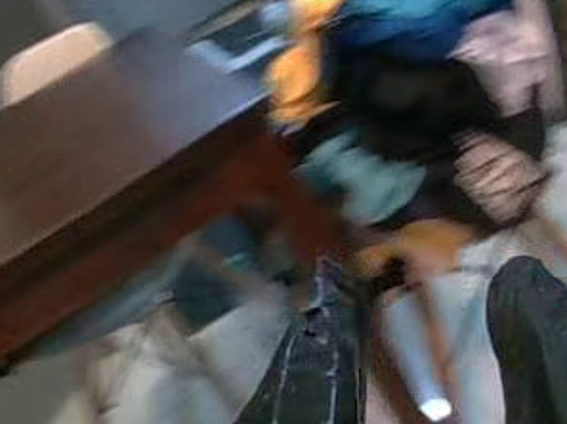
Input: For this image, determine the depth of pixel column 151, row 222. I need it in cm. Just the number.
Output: 64
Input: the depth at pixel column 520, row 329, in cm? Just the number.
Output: 9
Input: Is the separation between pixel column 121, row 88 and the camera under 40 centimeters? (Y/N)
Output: N
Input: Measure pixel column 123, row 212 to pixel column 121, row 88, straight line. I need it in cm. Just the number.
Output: 28
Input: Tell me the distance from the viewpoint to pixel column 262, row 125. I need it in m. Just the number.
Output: 0.65
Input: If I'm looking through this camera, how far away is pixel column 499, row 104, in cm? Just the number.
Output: 79
